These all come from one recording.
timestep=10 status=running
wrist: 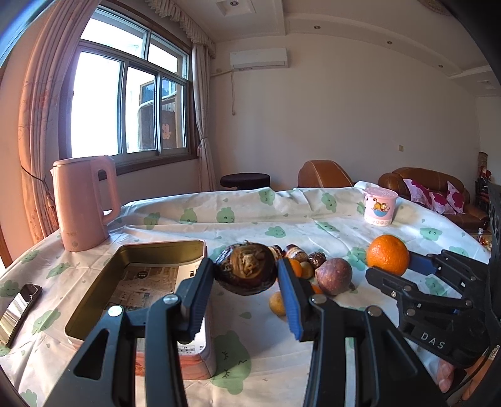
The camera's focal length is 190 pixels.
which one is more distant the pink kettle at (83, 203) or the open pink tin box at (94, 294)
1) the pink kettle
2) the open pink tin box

1

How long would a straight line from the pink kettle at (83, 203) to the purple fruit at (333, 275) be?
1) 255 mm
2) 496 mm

2

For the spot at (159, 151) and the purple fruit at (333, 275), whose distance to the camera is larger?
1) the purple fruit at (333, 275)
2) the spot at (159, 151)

2

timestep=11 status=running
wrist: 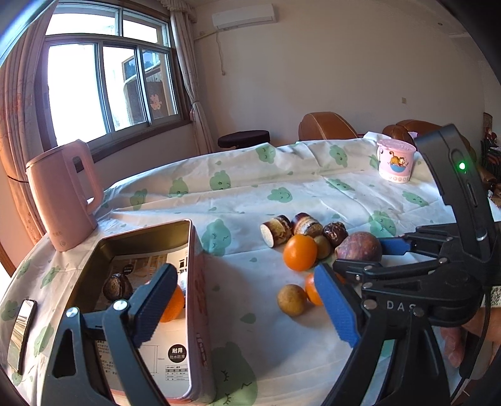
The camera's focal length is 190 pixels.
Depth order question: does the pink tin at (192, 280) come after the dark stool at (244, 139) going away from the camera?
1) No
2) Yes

1

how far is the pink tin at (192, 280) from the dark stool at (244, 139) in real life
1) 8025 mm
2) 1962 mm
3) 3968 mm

2

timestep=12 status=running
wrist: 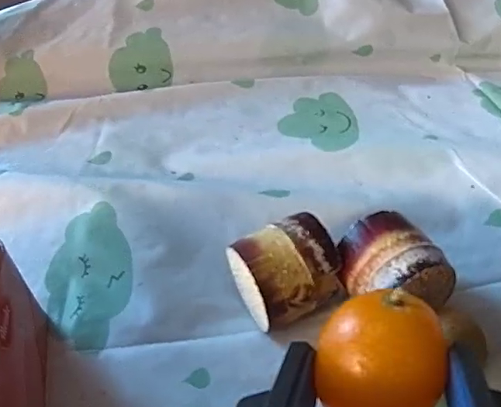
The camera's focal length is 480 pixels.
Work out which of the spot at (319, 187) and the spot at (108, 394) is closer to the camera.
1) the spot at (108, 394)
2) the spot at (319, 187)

1

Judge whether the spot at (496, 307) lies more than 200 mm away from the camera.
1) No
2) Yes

1

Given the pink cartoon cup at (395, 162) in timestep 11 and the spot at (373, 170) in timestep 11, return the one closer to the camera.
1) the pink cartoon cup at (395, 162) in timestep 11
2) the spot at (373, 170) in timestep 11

1

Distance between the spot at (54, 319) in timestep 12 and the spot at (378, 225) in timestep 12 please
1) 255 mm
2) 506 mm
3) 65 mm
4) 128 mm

4

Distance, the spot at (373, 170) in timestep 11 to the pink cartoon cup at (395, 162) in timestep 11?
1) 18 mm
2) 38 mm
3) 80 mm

3

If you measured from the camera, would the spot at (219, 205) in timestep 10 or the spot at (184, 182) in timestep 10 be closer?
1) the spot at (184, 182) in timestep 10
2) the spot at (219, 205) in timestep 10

2

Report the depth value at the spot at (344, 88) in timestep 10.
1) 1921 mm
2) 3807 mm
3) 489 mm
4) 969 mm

1

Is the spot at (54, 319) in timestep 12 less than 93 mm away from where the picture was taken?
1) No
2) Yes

1

